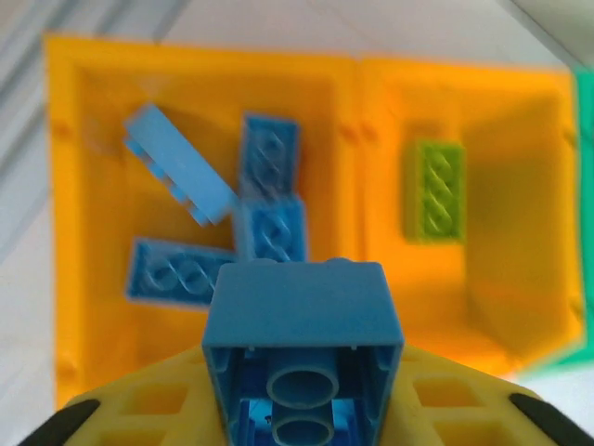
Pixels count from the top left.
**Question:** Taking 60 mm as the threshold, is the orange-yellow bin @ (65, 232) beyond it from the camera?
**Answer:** yes

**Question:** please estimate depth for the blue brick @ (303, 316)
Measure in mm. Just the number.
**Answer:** 64

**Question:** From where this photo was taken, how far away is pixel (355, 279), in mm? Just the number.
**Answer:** 72

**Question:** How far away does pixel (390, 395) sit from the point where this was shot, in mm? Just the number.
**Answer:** 66

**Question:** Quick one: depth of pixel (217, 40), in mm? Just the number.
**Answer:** 219

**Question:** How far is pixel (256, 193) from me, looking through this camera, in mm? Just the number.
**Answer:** 199

